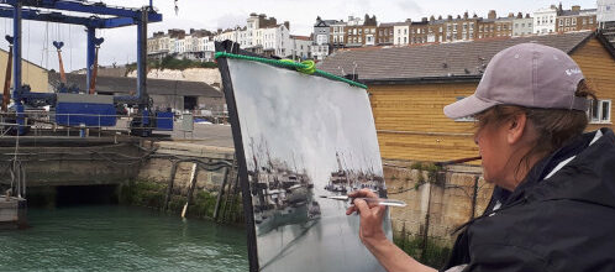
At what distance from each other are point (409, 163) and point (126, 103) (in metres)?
17.6

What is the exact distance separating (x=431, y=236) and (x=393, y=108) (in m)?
5.84

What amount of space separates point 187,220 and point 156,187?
3.18 meters

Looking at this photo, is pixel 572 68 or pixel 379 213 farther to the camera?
pixel 379 213

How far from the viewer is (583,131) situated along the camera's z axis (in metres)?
1.94

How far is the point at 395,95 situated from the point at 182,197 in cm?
773

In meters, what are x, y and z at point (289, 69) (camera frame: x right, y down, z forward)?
(-0.07, -0.29, 3.26)

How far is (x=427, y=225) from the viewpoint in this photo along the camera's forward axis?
52.9 feet

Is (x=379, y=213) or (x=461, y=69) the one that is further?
(x=461, y=69)

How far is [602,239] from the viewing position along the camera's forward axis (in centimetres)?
151

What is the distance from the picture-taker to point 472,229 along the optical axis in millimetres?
1655

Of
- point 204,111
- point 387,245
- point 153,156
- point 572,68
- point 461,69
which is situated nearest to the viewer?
point 572,68

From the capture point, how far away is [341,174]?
358 cm

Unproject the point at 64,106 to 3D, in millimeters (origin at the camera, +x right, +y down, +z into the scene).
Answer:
(-8957, -1049, 28481)

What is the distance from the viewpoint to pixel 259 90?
9.98ft

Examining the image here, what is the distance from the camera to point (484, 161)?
6.55 feet

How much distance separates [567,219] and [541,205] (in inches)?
2.6

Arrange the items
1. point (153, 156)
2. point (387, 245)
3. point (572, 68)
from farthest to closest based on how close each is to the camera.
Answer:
1. point (153, 156)
2. point (387, 245)
3. point (572, 68)

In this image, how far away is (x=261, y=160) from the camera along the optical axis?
298 cm

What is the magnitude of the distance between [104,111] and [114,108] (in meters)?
0.58

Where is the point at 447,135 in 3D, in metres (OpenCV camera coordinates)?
(3.67, -0.02, 19.02)

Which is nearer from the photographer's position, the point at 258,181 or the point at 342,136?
the point at 258,181

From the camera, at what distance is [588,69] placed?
19.2 m
